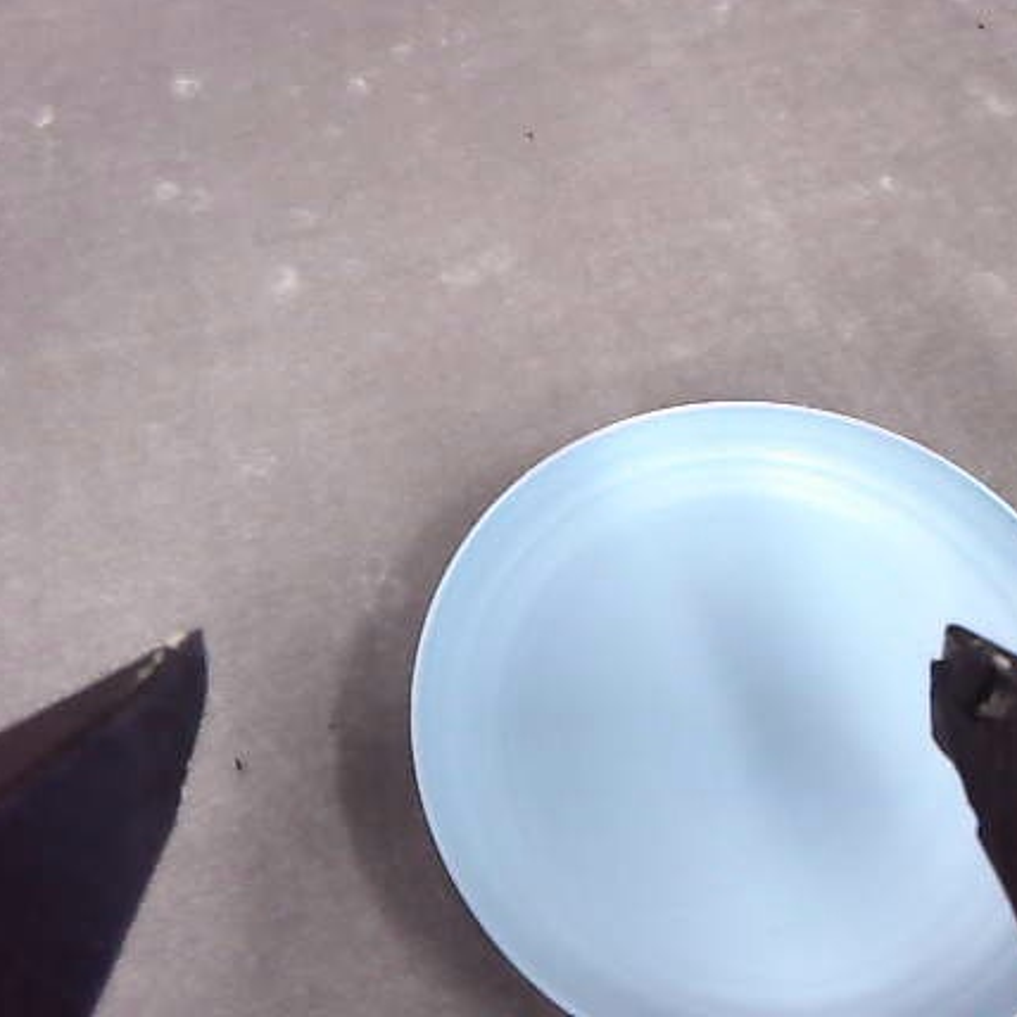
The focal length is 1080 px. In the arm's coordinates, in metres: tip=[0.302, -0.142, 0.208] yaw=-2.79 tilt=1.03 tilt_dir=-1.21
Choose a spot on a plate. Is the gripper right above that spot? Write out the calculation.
Plate: pixel (695, 809)
Going straight down, the gripper lands at: (594, 1015)
Offset right in the image ≈ 0.030 m
Offset up in the image ≈ 0.053 m
Image right, in the arm's axes = (cos(yaw), sin(yaw)) = (cos(-2.79), sin(-2.79)) = (-0.939, -0.344)
Image up, in the arm's axes = (-sin(yaw), cos(yaw)) = (0.344, -0.939)
Move = offset right × image right + offset up × image up = 0.030 × (-0.939, -0.344) + 0.053 × (0.344, -0.939) = (-0.010, -0.060) m
New position = tip + move = (0.302, -0.142) + (-0.010, -0.060) = (0.292, -0.202) m
Distance to move = √((-0.010)² + (-0.060)²) = 0.061 m
Lined up (within 0.02 m)? 0.061 ≥ 0.02, so no
